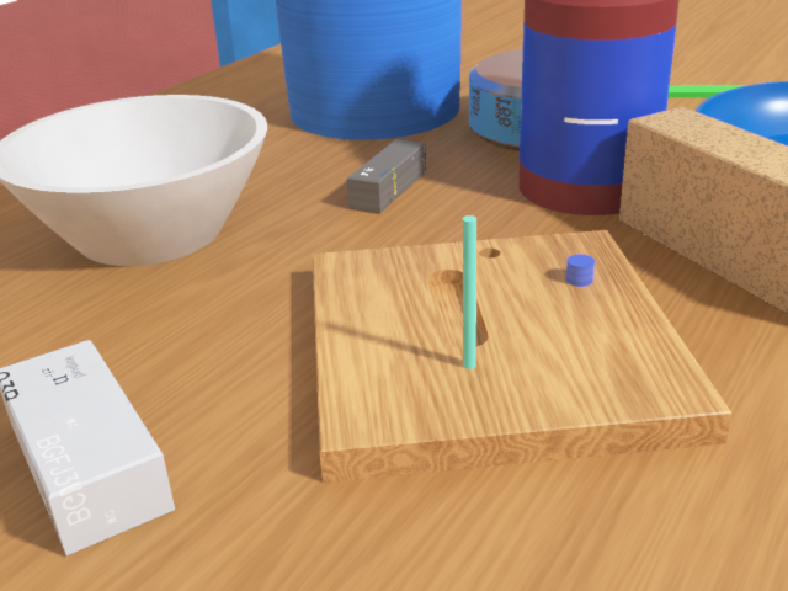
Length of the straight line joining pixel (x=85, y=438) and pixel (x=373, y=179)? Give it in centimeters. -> about 20.4 cm
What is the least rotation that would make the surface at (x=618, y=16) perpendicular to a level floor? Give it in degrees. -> about 0°
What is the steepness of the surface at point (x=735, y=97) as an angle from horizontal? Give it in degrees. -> about 71°
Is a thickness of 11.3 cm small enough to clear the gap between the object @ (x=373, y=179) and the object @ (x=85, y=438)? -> yes
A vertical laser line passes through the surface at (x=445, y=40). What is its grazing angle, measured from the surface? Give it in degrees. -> about 1°
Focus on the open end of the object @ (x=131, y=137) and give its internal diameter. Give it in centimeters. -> about 10.8 cm
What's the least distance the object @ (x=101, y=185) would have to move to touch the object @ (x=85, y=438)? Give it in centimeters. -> about 7.0 cm
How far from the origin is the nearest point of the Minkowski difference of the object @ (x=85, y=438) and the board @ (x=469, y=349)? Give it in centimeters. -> about 4.3 cm
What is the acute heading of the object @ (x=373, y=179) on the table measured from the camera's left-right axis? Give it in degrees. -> about 64°
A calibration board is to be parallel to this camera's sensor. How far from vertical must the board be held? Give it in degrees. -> about 30°
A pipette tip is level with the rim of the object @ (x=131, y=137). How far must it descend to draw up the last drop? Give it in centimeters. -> about 4.1 cm
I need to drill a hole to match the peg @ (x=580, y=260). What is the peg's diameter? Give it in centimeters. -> about 1.0 cm
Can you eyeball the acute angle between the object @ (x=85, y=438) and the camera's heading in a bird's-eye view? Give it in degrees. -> about 31°
